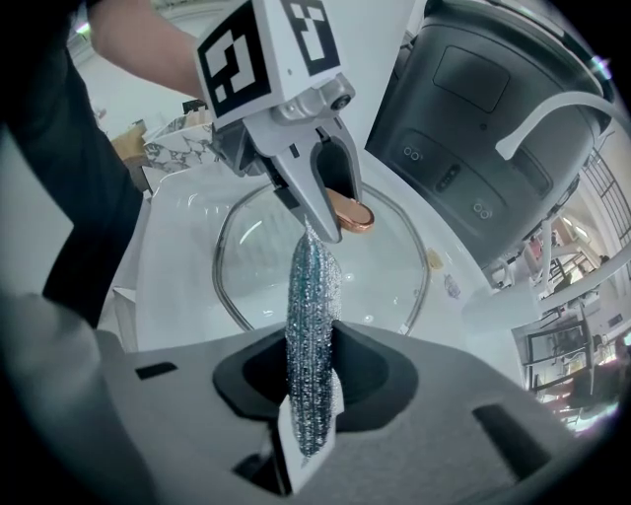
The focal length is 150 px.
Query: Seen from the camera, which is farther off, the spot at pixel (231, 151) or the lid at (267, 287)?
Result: The lid at (267, 287).
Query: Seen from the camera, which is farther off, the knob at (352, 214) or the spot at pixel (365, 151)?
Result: The spot at pixel (365, 151).
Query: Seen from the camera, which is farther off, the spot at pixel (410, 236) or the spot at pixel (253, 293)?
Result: The spot at pixel (410, 236).
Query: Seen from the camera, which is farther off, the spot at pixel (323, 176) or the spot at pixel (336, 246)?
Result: The spot at pixel (336, 246).
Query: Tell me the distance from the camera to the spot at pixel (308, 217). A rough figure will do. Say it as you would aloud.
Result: Twelve centimetres.
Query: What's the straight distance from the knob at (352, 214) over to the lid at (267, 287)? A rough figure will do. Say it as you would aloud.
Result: Thirteen centimetres.
